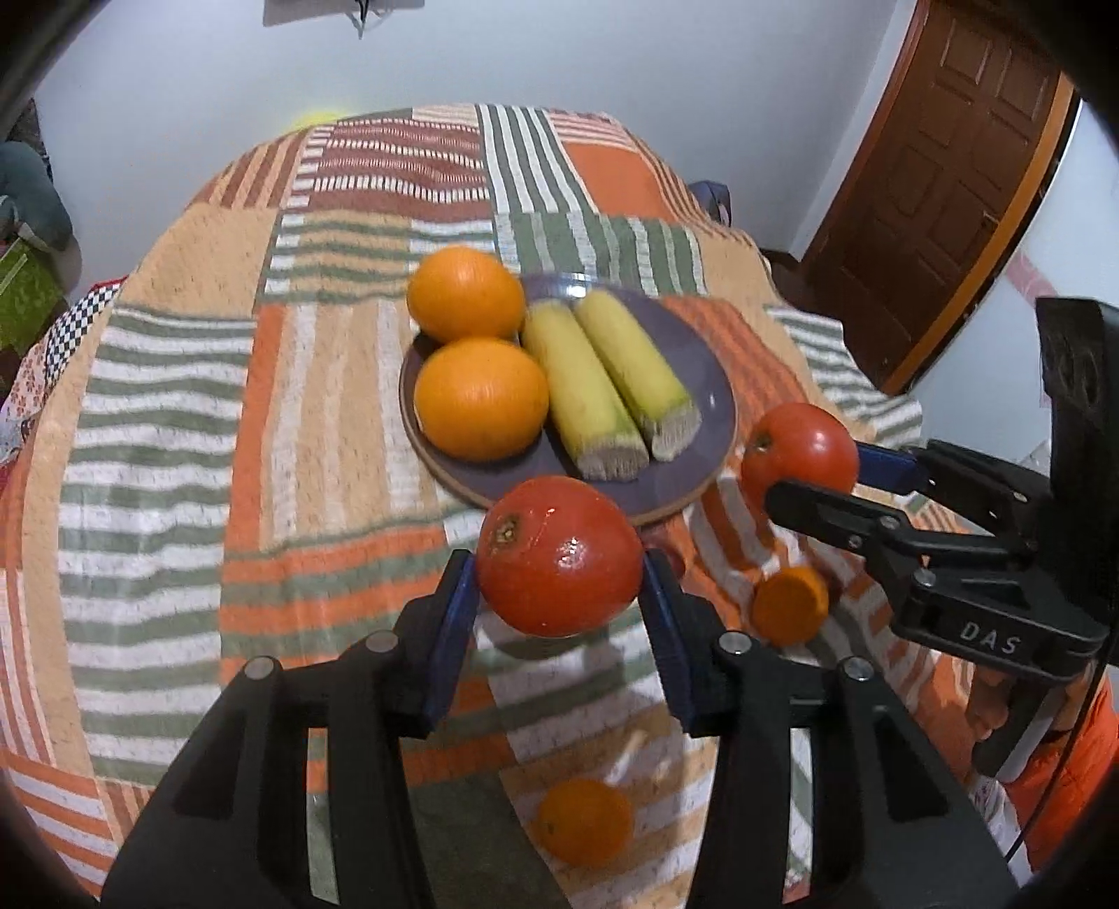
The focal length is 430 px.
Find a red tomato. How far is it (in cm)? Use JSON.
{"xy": [560, 556], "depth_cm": 10.0}
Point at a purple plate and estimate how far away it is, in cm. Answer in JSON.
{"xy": [707, 392], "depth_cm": 24.8}
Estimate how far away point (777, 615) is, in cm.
16.2
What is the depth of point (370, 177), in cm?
30.5
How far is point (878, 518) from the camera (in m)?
0.107
